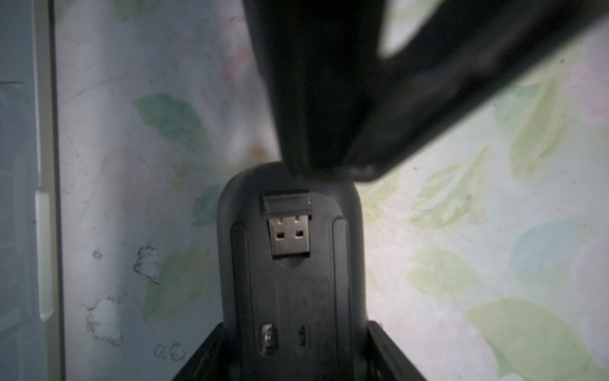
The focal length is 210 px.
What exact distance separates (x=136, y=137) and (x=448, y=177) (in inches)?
5.49

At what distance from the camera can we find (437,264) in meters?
0.095

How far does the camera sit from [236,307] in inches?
2.85

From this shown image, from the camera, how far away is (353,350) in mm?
73

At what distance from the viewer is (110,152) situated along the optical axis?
0.317 feet

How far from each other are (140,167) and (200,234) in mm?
39

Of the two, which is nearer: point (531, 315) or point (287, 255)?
point (287, 255)

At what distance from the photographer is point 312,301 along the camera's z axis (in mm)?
71

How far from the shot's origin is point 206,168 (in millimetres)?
96

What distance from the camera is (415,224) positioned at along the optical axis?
0.309 feet

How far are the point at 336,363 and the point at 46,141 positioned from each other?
14.4 cm

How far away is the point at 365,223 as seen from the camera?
95 millimetres

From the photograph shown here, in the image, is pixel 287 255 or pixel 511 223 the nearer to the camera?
pixel 287 255

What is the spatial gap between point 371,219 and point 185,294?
91 mm

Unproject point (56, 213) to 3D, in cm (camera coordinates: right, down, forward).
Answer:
(-10.7, 0.4, 9.5)

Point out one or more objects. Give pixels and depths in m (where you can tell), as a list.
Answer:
- receiver (288, 227)
- mouse (289, 297): 0.071 m

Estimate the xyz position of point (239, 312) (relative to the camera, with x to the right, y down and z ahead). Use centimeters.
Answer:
(-2.0, 3.4, 7.2)
